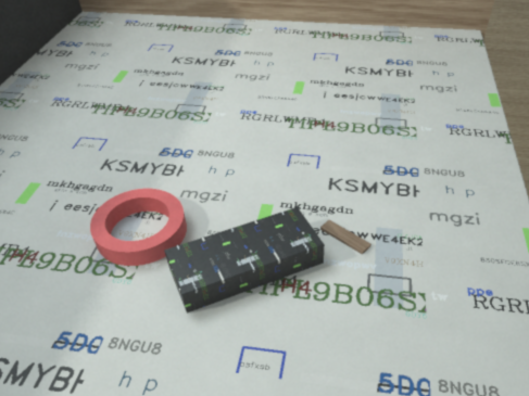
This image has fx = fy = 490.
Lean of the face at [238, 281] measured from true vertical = 1°
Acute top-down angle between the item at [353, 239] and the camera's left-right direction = 44°
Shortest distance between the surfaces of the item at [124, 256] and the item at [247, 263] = 0.020 m
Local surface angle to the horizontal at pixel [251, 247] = 0°
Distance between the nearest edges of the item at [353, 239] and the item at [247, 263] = 0.022 m
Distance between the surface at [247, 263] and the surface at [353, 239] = 0.139 m
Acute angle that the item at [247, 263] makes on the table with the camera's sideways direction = 23°
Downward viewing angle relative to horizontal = 41°
